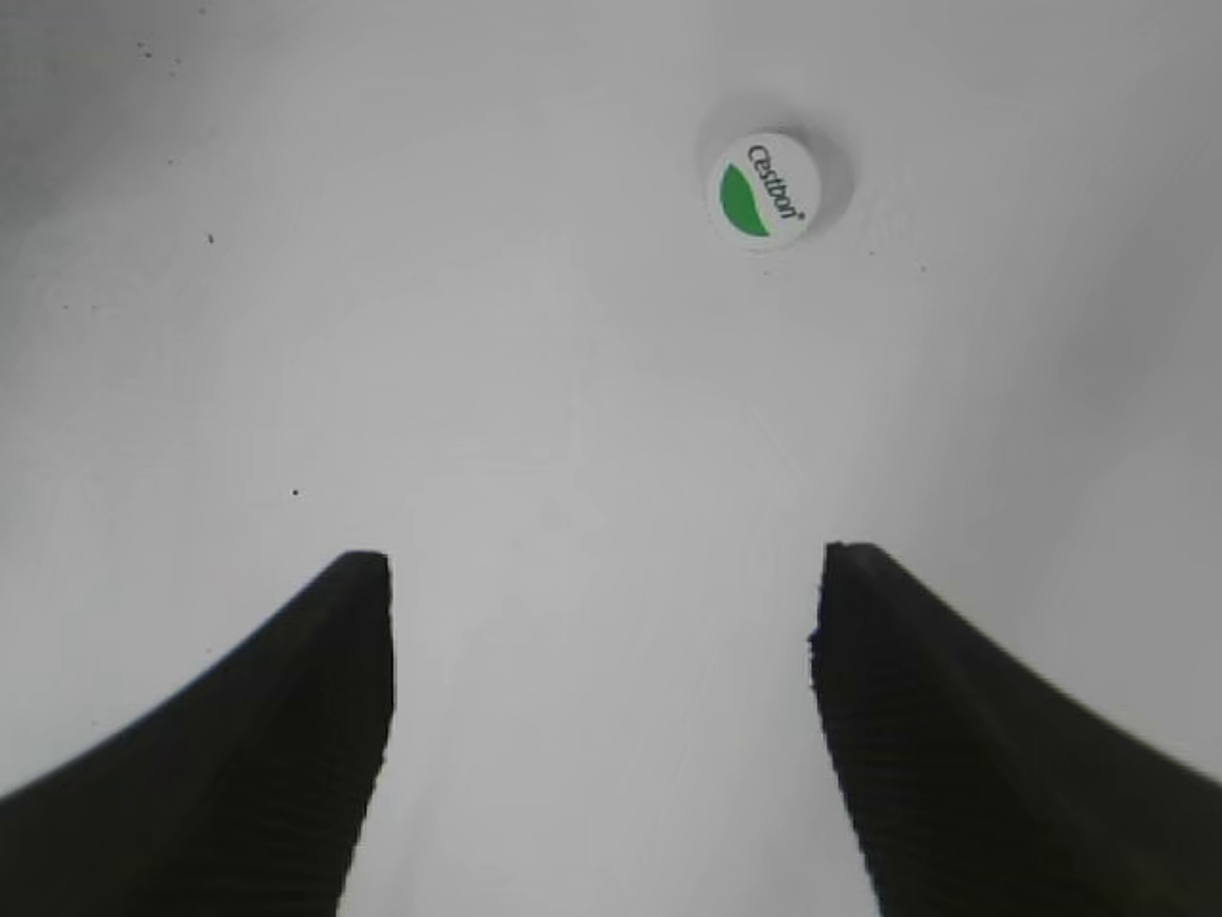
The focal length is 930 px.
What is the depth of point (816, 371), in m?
0.26
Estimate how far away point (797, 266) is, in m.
0.26
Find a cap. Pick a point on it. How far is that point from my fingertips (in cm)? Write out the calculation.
Where the fingertips would meet: at (606, 620), depth ≈ 12.1 cm
Cap: at (764, 186), depth ≈ 24.3 cm
Ahead = object depth − fingertip depth = 24.3 − 12.1 = 12.2 cm
Right of the fingertips ≈ 4.0 cm
Down from the fingertips ≈ -8.7 cm
Distance = √(ahead² + right² + down²) = √(12.2² + 4.0² + (-8.7)²) = 15.5 cm
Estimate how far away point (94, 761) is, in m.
0.07
